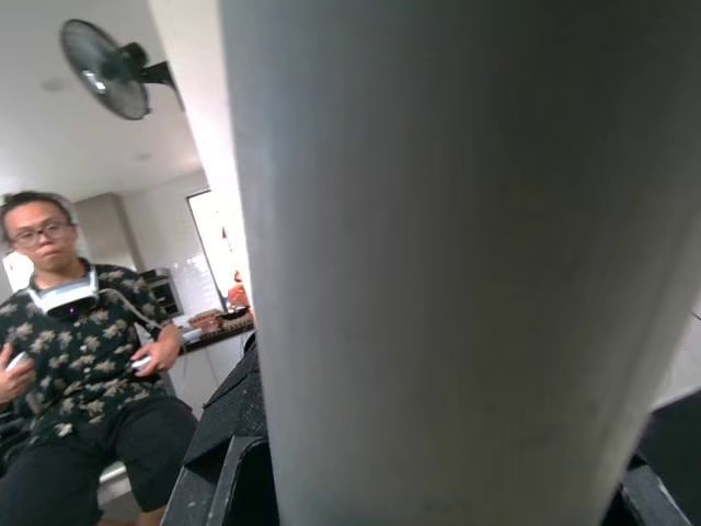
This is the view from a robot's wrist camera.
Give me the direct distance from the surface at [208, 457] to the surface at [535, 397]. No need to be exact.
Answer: Around 2 inches.
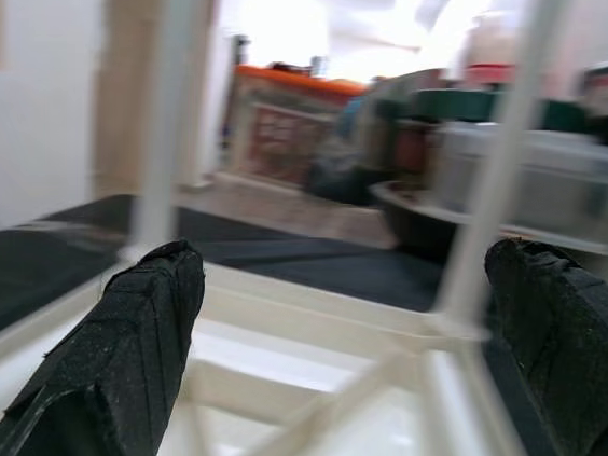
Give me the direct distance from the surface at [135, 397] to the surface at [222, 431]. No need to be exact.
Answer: Around 9 inches.
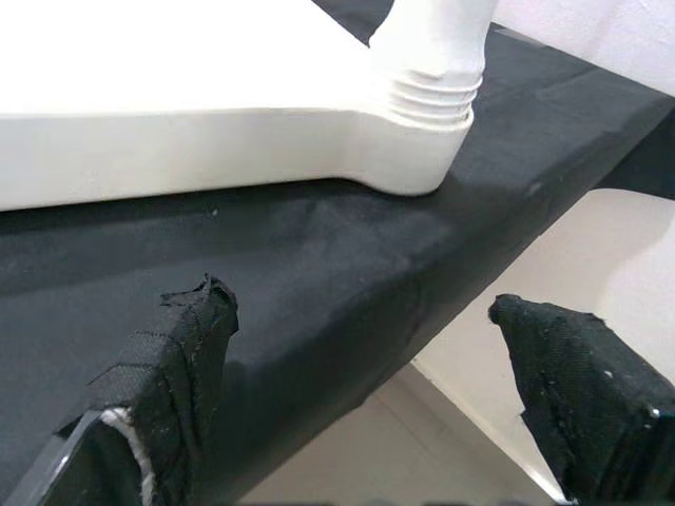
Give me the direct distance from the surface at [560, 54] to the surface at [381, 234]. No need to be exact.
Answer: Around 18 inches.
